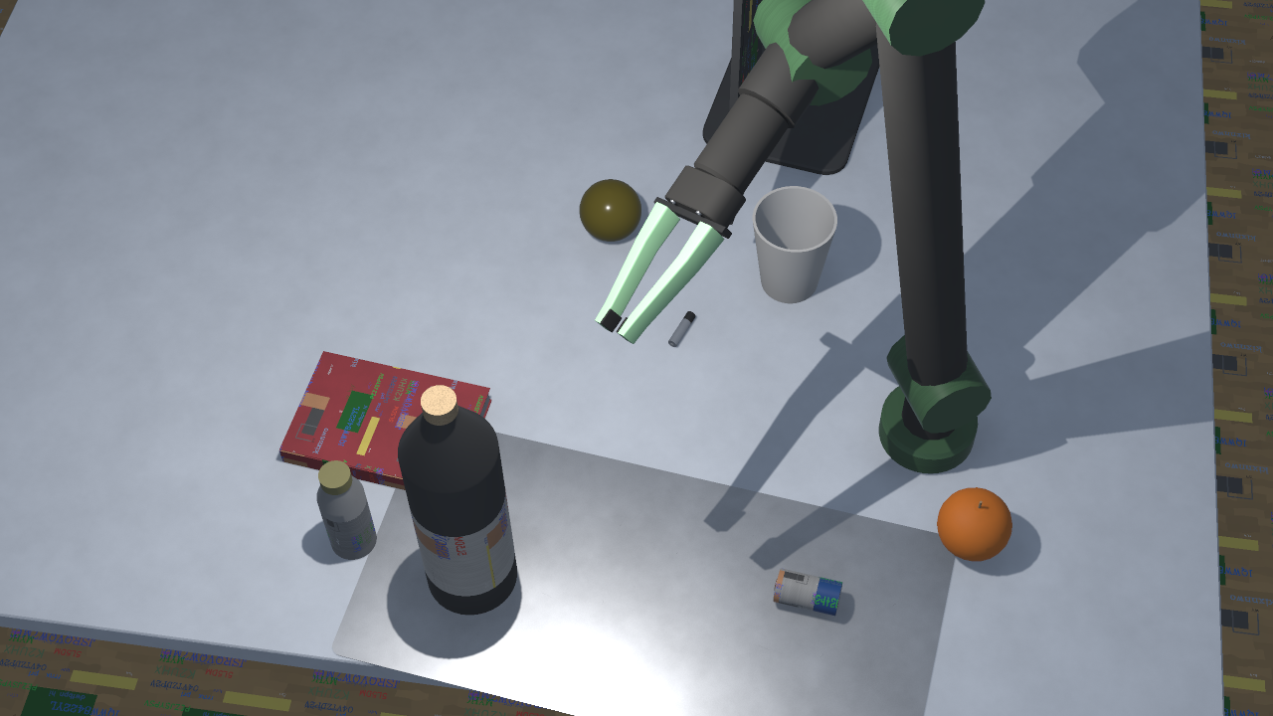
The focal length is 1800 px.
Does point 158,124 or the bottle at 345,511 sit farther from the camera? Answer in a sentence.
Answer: It's point 158,124.
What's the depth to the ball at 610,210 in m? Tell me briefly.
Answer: Looks like 1.94 m.
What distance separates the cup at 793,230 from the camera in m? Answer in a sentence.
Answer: That's 1.94 m.
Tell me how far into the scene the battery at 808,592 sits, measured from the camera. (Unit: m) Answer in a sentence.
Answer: The camera is 1.71 m from the battery at 808,592.
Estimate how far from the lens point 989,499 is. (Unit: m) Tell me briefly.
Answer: Somewhere near 1.72 m.
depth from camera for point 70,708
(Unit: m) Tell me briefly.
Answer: Maybe 2.37 m.
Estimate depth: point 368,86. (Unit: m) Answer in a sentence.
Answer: The depth is 2.13 m.
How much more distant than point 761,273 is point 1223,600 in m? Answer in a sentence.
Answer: Point 1223,600 is farther by 0.51 m.
